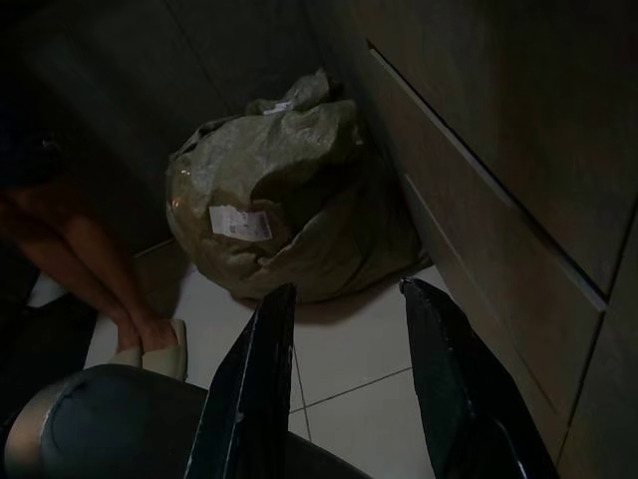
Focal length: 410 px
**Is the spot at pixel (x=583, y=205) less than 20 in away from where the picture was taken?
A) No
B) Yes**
B)

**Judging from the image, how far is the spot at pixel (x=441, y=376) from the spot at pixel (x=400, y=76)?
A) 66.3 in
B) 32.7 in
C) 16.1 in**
C)

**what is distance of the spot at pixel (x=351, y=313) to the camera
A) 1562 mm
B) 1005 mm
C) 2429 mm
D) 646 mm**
B)

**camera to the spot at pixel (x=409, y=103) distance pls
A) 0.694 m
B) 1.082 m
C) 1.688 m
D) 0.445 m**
D)

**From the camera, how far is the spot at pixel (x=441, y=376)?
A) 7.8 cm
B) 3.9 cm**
A)

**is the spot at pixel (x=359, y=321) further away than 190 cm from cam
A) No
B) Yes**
A)

